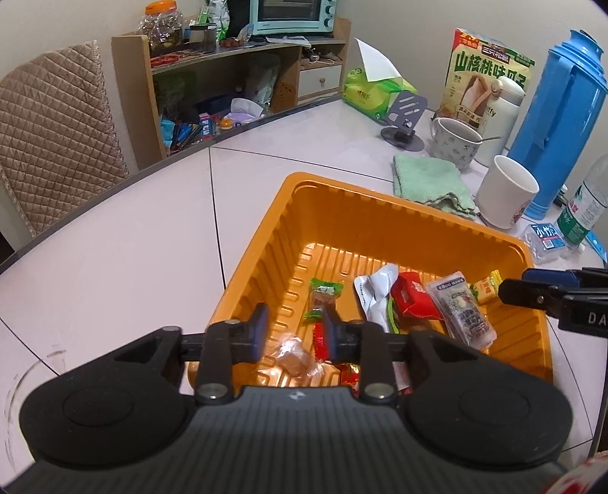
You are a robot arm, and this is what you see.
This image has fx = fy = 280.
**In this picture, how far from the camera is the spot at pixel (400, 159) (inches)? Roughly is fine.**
Around 16 in.

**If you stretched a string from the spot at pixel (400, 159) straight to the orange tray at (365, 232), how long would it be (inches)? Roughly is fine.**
Just about 7 in.

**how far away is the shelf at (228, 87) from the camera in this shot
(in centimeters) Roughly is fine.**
It's roughly 117 cm from the lens.

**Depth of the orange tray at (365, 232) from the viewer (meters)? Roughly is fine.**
Around 0.28 m.

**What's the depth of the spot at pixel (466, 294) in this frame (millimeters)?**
It's about 241 mm away.

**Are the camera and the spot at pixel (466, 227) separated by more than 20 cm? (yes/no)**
Yes.

